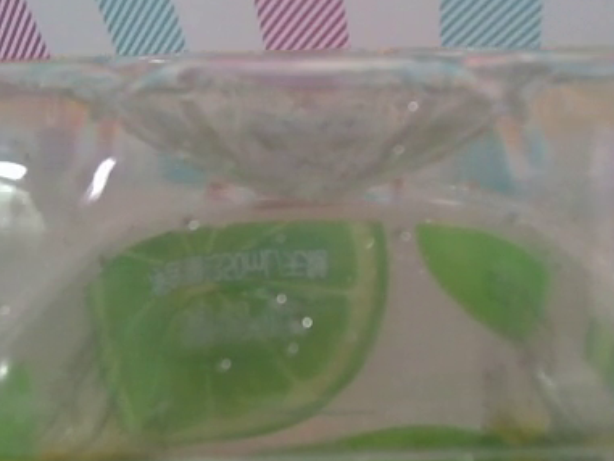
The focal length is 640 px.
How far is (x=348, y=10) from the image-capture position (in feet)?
1.882

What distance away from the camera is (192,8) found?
0.616m

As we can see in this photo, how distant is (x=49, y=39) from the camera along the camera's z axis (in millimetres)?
690

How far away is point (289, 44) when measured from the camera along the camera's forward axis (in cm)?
61.4

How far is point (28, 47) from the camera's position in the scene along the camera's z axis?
70.6 cm
